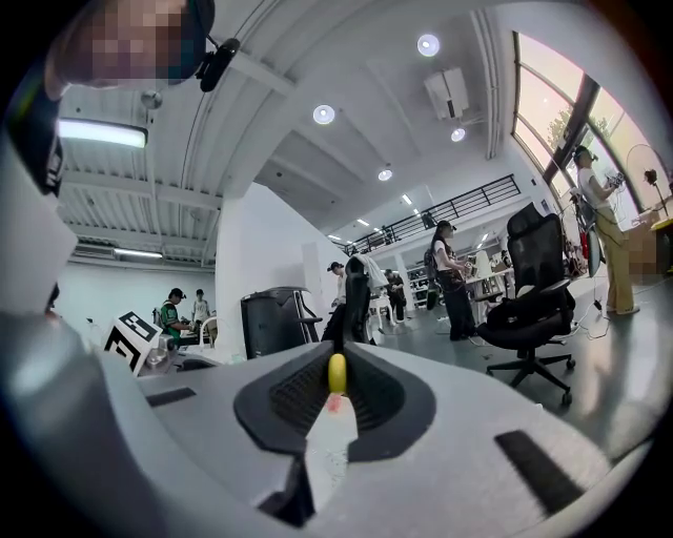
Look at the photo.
The camera is separated from the point at (323, 201) by 22.0 feet.
The depth at the point at (283, 195) is 19.2 feet.
Of the point at (261, 232) and the point at (293, 253), the more remote from the camera is the point at (293, 253).
The point at (251, 263) lies at roughly 7.9 feet from the camera.
